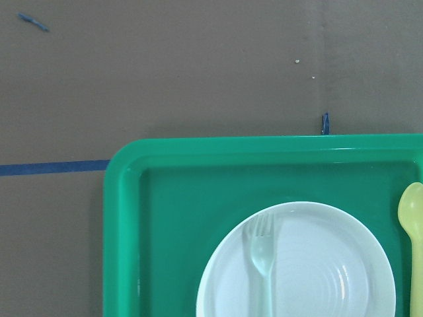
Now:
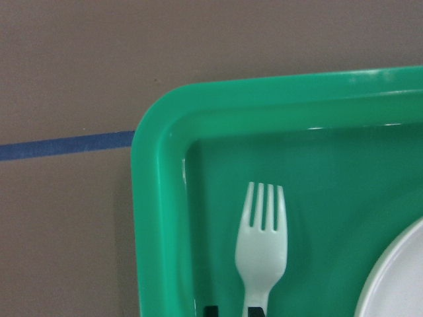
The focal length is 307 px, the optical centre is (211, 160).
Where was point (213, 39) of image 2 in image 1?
[162, 103]
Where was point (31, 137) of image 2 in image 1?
[35, 160]
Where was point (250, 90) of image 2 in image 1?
[180, 146]
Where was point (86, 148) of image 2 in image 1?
[73, 170]
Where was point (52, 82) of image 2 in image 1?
[51, 124]
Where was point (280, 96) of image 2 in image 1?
[197, 151]
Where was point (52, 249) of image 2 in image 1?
[46, 236]
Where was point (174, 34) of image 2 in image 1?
[137, 97]
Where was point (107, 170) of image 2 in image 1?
[86, 185]
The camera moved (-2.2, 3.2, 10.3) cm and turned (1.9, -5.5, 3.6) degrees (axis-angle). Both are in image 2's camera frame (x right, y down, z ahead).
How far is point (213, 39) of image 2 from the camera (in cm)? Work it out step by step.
In image 1: (162, 103)
Lens distortion: small
Without the rotation = (162, 103) rotated by (-1.9, 5.5, -3.6) degrees = (189, 116)
Parallax in y = 116 - 39 = 77 px
Pixels from centre = 116 - 160 = -44 px
Depth = (focal length × move down - pixels from centre × move ahead) / parallax = (307 × 3.2 - (-44) × 10.3) / 77 = (982.4 - (-453.2)) / 77 = 1435.6 / 77 = 18.6 cm
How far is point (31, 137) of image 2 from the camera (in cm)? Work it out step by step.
In image 1: (35, 160)
Lens distortion: small
Without the rotation = (35, 160) rotated by (-1.9, 5.5, -3.6) degrees = (73, 180)
Parallax in y = 180 - 137 = 43 px
Pixels from centre = 180 - 160 = 20 px
Depth = (focal length × move down - pixels from centre × move ahead) / parallax = (307 × 3.2 - 20 × 10.3) / 43 = (982.4 - 206) / 43 = 776.4 / 43 = 18.1 cm
